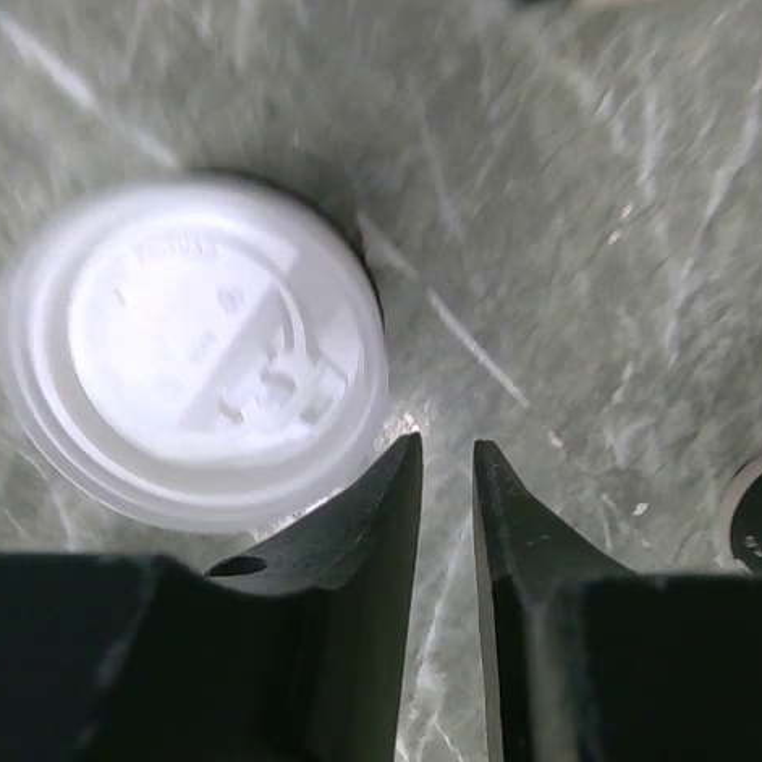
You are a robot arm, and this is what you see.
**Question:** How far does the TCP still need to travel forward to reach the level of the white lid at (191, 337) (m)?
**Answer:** Roughly 0.030 m

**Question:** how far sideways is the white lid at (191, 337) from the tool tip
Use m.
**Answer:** Left: 0.067 m

